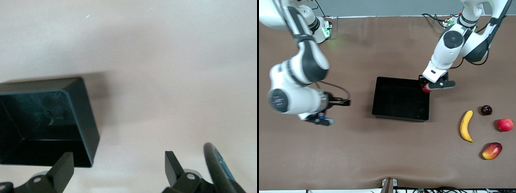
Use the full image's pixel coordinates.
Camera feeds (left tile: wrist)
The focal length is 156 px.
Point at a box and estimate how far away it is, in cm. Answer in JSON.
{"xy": [40, 120], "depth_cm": 48.7}
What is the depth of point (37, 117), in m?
0.483
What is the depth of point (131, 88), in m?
0.425
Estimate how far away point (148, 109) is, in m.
0.448
